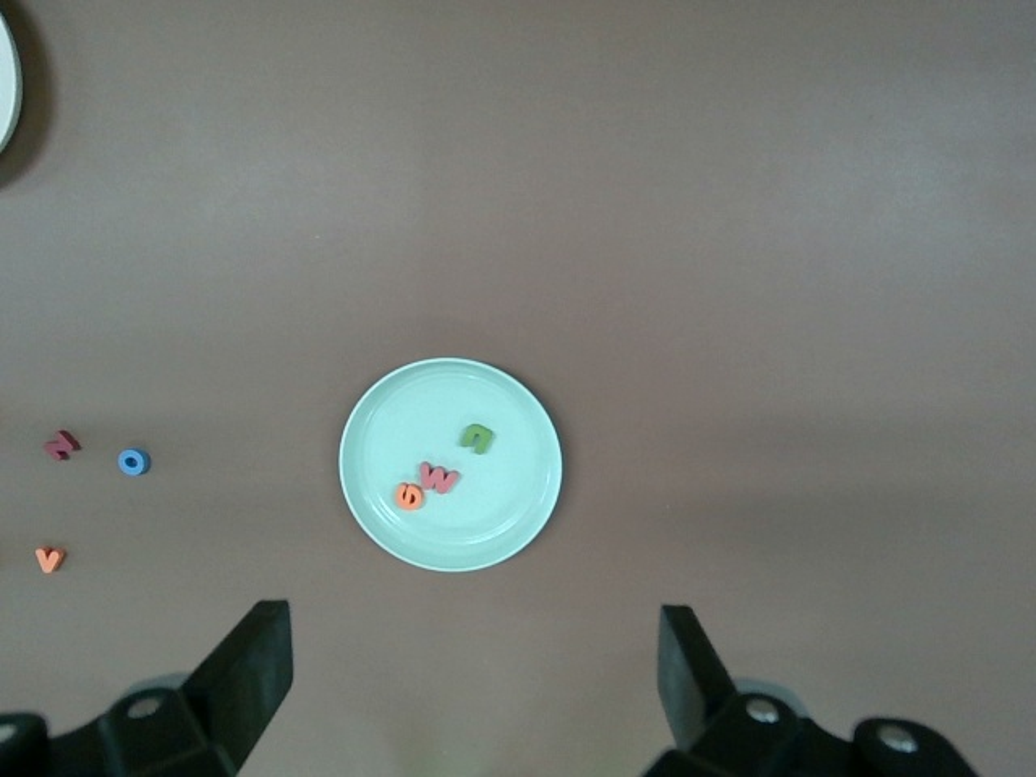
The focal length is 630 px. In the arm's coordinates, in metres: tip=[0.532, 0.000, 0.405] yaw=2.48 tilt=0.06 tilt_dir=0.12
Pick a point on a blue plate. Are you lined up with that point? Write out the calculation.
Blue plate: pixel (411, 416)
Spot straight below the gripper: (524, 389)
Offset right in the picture ≈ -0.102 m
Offset up in the picture ≈ -0.026 m
Picture right, in the arm's axes = (cos(yaw), sin(yaw)) = (cos(2.48), sin(2.48)) = (-0.789, 0.614)
Picture up, in the arm's axes = (-sin(yaw), cos(yaw)) = (-0.614, -0.789)
Move = offset right * picture right + offset up * picture up = -0.102 * (-0.789, 0.614) + (-0.026) * (-0.614, -0.789) = (0.096, -0.042) m
Target = tip + move = (0.532, 0.000) + (0.096, -0.042) = (0.628, -0.042) m
Length of the move = sqrt(0.096^2 + (-0.042)^2) = 0.105 m
Lined up (within 0.02 m)? 0.105 >= 0.02, so no
